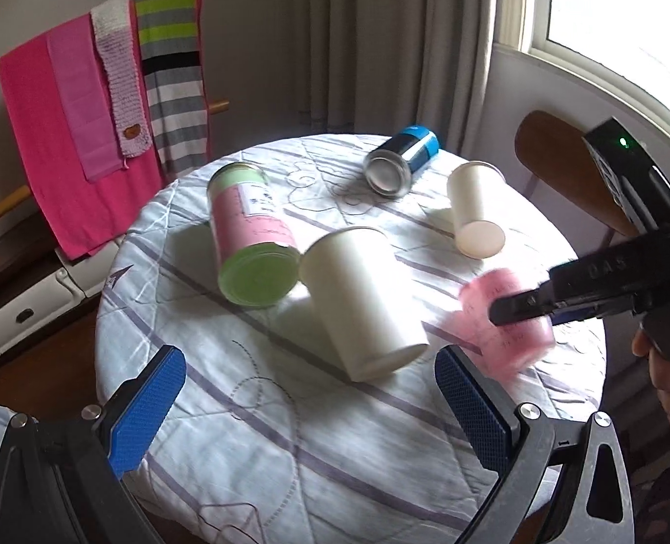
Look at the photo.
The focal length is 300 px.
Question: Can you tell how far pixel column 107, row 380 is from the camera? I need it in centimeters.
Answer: 17.5 centimeters

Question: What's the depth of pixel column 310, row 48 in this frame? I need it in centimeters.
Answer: 103.9 centimeters

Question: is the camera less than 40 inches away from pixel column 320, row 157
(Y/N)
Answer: Y

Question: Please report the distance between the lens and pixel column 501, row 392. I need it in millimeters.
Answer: 78 millimeters

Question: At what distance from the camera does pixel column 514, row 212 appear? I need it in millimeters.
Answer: 352 millimeters

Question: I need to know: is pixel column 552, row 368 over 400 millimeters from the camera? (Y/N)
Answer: N

